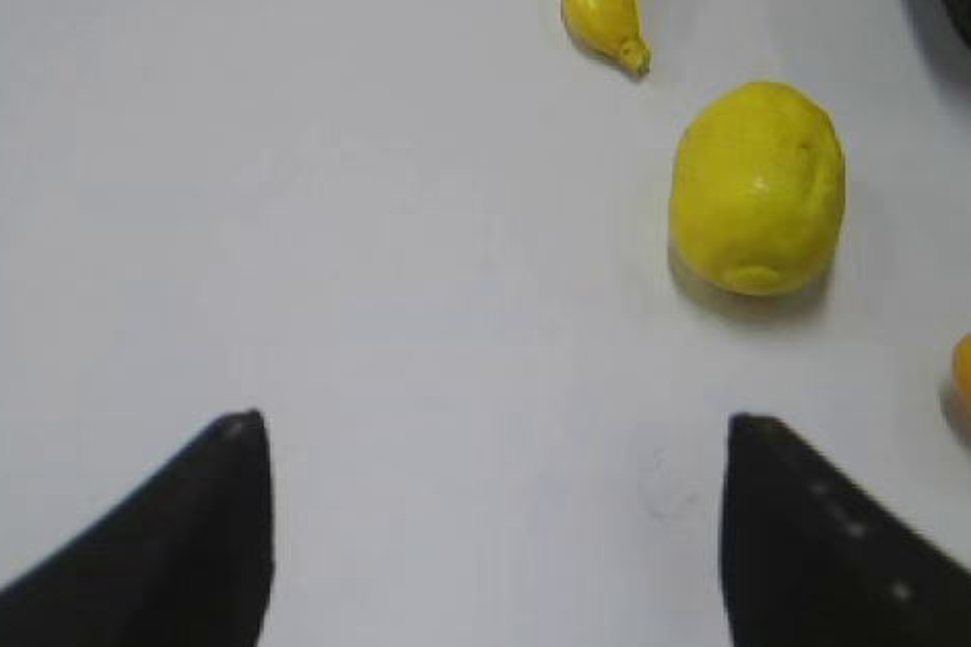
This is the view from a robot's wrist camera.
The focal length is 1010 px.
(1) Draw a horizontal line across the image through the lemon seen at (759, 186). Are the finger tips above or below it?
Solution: Below
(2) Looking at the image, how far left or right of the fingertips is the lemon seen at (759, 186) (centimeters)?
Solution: Right by 10 centimeters
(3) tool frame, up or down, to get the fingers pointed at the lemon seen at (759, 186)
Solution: Down
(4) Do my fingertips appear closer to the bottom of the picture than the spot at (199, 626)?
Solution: No
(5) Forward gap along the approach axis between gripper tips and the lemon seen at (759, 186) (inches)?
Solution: 10 inches
